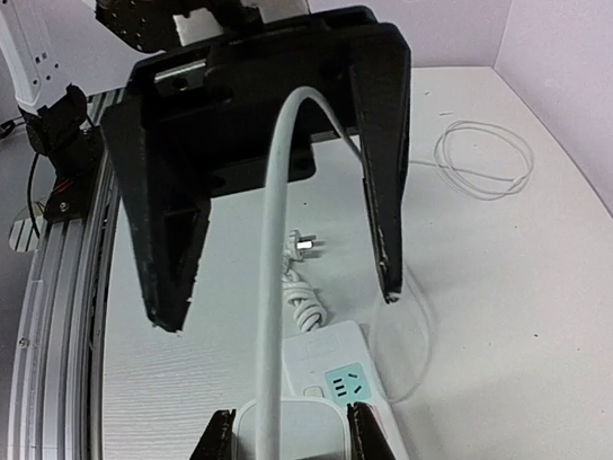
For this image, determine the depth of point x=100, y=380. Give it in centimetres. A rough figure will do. It's 35 centimetres away.
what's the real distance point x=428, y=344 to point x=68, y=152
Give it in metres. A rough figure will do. Best guess: 0.52 metres.
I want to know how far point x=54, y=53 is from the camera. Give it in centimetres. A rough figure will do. Roughly 36 centimetres.
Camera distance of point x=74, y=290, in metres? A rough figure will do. Approximately 0.40 metres.
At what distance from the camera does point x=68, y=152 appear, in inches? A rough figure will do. I'd say 18 inches.
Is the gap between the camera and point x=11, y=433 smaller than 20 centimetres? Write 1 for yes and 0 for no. 0
